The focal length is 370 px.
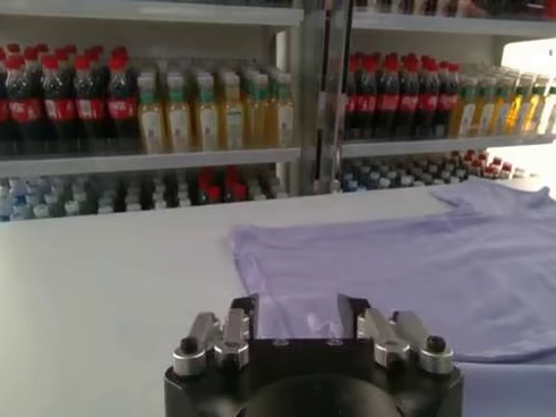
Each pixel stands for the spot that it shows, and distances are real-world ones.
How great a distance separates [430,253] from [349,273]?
113 millimetres

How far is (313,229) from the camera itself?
466mm

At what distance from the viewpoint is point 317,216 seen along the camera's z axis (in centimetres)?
50.5

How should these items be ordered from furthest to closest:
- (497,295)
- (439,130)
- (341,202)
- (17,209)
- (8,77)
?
(439,130) → (17,209) → (8,77) → (341,202) → (497,295)

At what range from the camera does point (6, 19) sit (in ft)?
3.414

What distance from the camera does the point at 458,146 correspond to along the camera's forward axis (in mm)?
1206

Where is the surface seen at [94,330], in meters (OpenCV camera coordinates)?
(-0.149, 0.098, 0.299)

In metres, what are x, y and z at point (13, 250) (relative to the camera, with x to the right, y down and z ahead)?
(-0.286, 0.046, 0.399)

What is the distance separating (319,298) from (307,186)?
0.742 m

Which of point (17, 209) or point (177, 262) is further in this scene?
point (17, 209)

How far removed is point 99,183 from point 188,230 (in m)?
0.817

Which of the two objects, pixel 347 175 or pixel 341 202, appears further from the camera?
pixel 347 175

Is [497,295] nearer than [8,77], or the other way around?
[497,295]

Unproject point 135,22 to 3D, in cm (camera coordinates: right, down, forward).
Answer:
(-42.2, -55.1, 110.7)

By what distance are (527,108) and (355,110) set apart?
0.631 m

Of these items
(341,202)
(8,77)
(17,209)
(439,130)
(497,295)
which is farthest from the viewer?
(439,130)

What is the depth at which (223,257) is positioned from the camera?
40.7 centimetres

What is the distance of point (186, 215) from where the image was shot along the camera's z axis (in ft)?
1.620

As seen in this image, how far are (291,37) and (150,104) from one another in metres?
0.465

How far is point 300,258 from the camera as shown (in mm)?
409

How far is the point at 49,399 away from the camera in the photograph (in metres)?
0.241

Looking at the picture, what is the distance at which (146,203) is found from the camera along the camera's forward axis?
1.112 m

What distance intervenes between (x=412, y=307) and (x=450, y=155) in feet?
4.196
